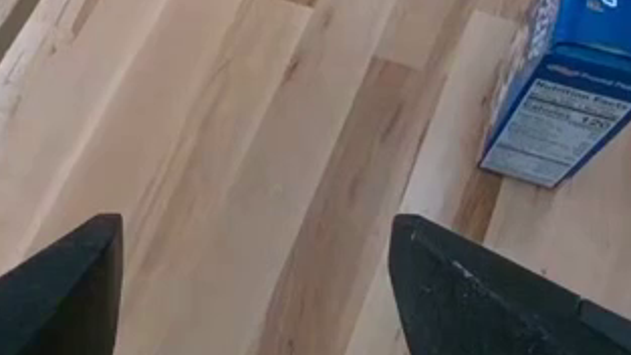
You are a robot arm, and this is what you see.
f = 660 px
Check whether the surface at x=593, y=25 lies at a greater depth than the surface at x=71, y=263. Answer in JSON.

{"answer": true}

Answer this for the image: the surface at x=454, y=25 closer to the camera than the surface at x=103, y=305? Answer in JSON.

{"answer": false}

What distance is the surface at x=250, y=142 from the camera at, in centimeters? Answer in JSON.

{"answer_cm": 37.1}

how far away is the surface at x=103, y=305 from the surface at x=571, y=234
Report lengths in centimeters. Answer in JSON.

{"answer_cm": 30.9}

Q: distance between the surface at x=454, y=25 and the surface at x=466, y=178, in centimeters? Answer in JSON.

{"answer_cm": 9.6}

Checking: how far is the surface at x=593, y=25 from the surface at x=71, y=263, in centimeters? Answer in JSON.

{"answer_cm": 22.6}

